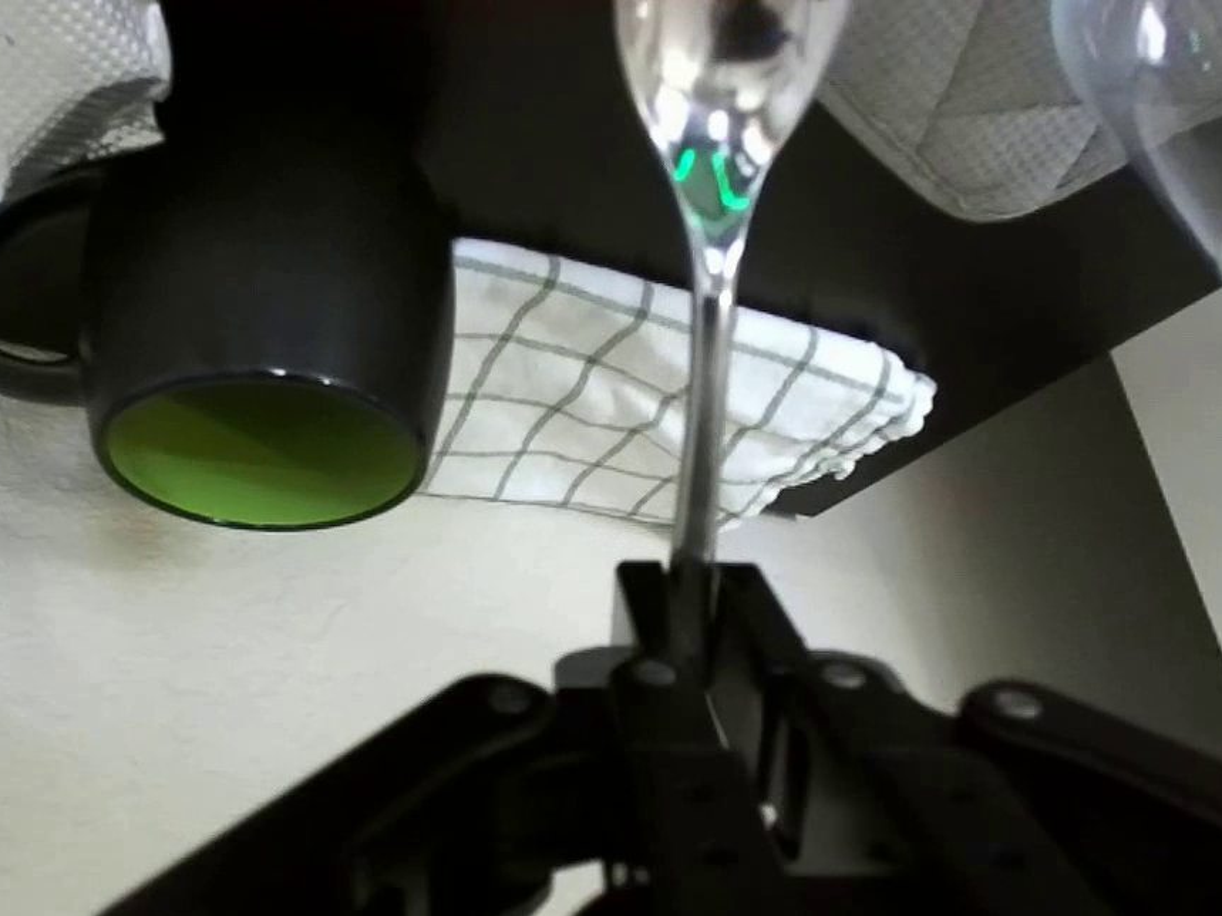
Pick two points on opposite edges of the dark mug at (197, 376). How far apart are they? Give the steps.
Real size ≈ 10.8 cm
Endpoints: (197, 132), (197, 519)
Apparent size = 519 - 132 = 387 px
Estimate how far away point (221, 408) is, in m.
0.286
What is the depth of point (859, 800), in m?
0.104
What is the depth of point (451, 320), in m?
0.305
